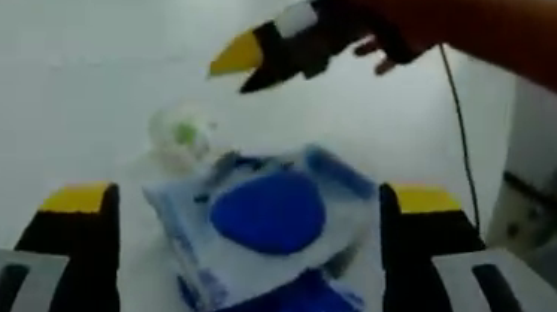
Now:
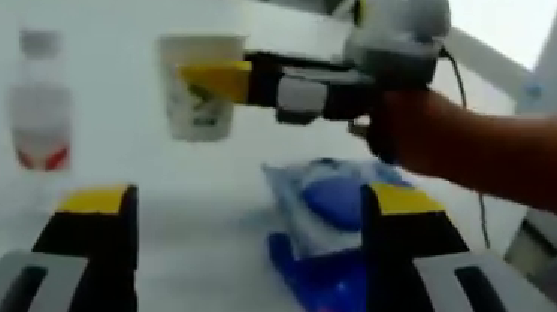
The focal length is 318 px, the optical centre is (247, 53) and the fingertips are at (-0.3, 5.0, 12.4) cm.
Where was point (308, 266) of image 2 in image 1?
out of view
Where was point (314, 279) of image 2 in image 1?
out of view
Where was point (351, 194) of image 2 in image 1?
[280, 204]
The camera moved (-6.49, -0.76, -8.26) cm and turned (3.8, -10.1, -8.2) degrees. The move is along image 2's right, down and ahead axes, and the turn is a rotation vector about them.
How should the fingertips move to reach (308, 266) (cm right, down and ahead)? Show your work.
Match in image 1: out of view, so can't triangulate
Estimated depth ≈ 24.4 cm
Right of the camera ≈ 5.7 cm
Down from the camera ≈ 19.9 cm
Offset = (right, down, depth) - fingertips = (5.7, 19.9, 24.4) - (-0.3, 5.0, 12.4) = (6.0, 14.9, 12.0) cm
Would closing now pinch that exact spot? no
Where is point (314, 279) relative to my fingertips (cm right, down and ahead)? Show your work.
Match in image 1: out of view, so can't triangulate
Estimated depth ≈ 23.1 cm
Right of the camera ≈ 6.1 cm
Down from the camera ≈ 20.7 cm
Offset = (right, down, depth) - fingertips = (6.1, 20.7, 23.1) - (-0.3, 5.0, 12.4) = (6.4, 15.7, 10.7) cm
Would closing now pinch that exact spot? no
